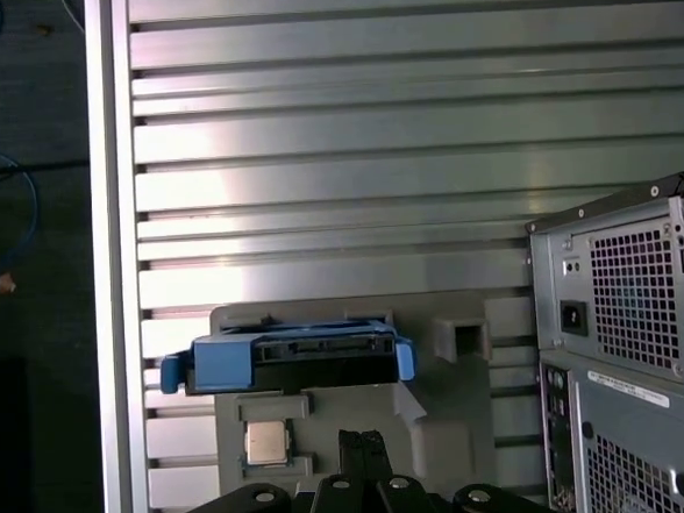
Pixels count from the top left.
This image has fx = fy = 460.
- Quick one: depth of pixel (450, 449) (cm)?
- about 22.1cm
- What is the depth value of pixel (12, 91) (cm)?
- about 123.1cm
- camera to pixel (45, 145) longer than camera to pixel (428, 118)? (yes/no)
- yes
